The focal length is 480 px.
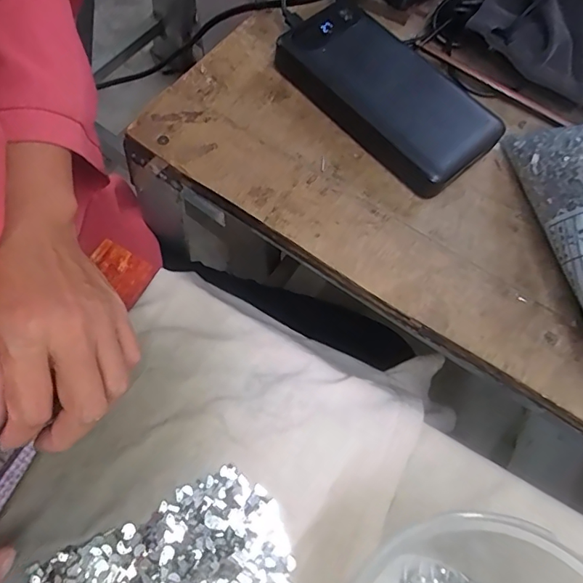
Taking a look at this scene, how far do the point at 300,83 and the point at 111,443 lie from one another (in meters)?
0.27

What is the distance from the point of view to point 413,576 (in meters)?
0.27

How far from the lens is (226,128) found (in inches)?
12.74

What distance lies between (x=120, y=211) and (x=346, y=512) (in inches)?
11.89

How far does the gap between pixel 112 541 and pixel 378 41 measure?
352 mm

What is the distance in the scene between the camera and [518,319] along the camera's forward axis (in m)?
0.29

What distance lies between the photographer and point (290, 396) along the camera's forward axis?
283 millimetres

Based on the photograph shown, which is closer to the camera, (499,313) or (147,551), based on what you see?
(147,551)

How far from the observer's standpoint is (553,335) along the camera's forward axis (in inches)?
11.56

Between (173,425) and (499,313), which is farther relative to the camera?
(499,313)

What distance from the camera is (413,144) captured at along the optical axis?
308 millimetres

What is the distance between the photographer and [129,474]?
0.26m

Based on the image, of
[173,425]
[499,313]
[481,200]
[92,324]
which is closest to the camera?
[92,324]

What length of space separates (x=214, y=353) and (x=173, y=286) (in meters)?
0.06

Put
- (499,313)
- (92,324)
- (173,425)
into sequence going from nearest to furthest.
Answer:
(92,324) < (173,425) < (499,313)

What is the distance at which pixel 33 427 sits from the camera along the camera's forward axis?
8.59 inches

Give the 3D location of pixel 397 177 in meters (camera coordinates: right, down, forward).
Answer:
(0.070, -0.077, 0.323)

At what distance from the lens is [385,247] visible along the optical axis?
0.987ft

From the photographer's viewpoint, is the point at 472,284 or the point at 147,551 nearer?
the point at 147,551

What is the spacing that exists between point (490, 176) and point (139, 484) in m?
0.29

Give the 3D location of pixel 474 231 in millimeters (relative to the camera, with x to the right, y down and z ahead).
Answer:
(117, -40, 316)

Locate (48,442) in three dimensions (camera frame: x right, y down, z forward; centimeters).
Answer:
(-12.1, 7.5, 23.0)

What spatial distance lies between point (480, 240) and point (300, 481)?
0.18 m
